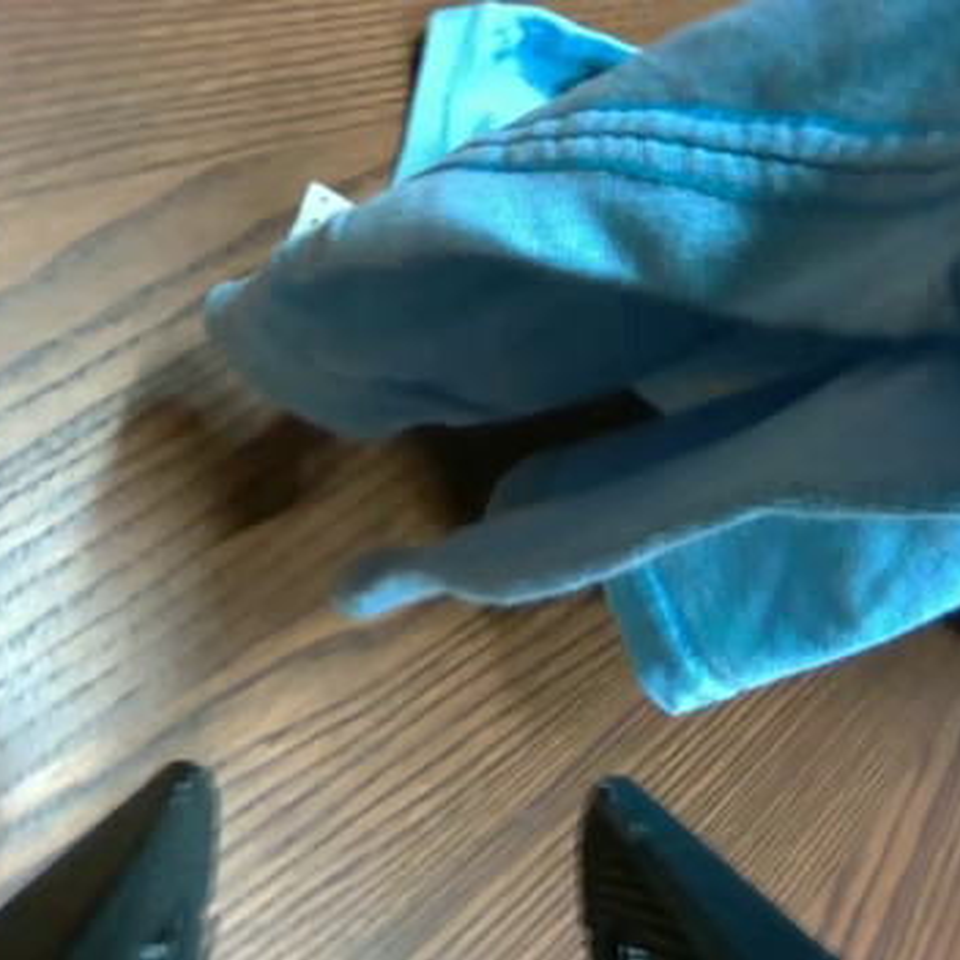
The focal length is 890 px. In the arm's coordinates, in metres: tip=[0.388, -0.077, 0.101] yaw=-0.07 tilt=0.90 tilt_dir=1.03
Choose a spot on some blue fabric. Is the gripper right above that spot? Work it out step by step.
Blue fabric: at (884, 231)
Going straight down, the gripper lands at: (136, 795)
Gap right in the image ≈ 0.031 m
Gap up in the image ≈ 0.056 m
Image right, in the arm's axes = (cos(yaw), sin(yaw)) = (cos(-0.07), sin(-0.07)) = (0.998, -0.070)
Image up, in the arm's axes = (-sin(yaw), cos(yaw)) = (0.070, 0.998)
Move = gap right · image right + gap up · image up = 0.031 · (0.998, -0.070) + 0.056 · (0.070, 0.998) = (0.035, 0.054) m
Target = tip + move = (0.388, -0.077) + (0.035, 0.054) = (0.423, -0.023) m
Length of the move = √(0.035² + 0.054²) = 0.064 m
Lined up (within 0.02 m)? 0.064 ≥ 0.02, so no
